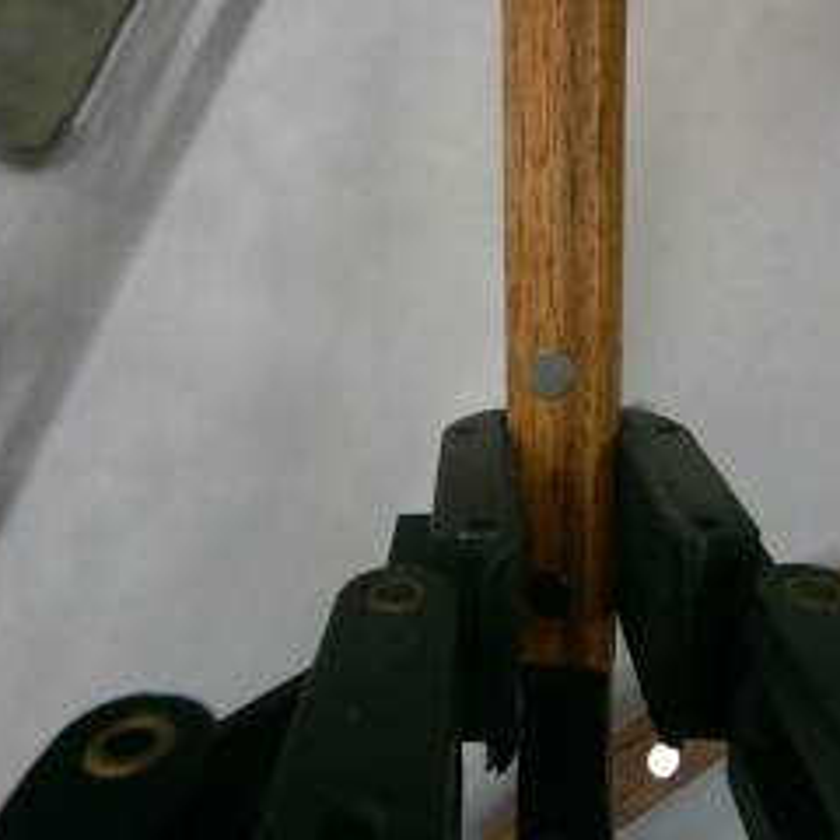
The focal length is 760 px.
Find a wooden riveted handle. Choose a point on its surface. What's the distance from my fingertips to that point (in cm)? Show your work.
Where the fingertips would meet: at (561, 470), depth ≈ 11.4 cm
Wooden riveted handle: at (551, 267), depth ≈ 8.4 cm
Forward = object depth − fingertip depth = 8.4 − 11.4 = -3.0 cm
Right of the fingertips ≈ -0.4 cm
Down from the fingertips ≈ -2.4 cm
Total distance = √(forward² + right² + down²) = √((-3.0)² + (-0.4)² + (-2.4)²) = 3.9 cm
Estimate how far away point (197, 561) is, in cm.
15.9
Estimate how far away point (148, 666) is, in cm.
15.6
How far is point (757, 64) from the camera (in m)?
0.180
